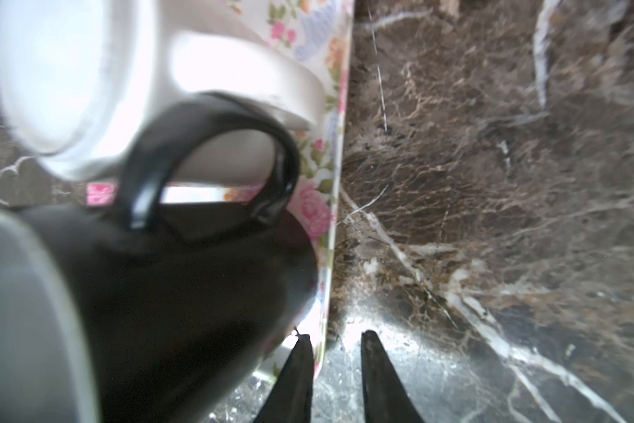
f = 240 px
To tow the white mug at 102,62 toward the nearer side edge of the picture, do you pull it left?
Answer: Yes.
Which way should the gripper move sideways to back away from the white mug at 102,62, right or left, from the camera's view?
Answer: Right.
